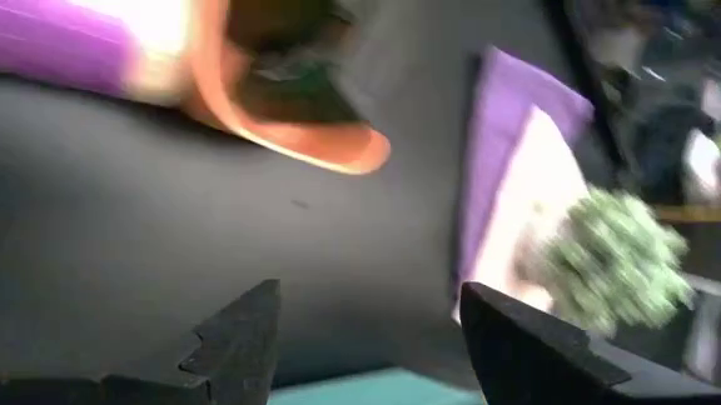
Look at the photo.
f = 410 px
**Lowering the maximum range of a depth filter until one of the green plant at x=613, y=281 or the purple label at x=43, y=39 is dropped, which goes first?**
the green plant

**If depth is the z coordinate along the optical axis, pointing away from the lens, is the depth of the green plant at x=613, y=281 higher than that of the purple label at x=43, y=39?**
yes

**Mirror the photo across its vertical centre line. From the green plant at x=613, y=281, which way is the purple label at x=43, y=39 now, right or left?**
right

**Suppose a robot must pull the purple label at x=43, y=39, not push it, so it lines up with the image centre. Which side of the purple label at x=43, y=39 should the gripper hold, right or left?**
right

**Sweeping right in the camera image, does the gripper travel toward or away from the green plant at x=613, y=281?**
toward

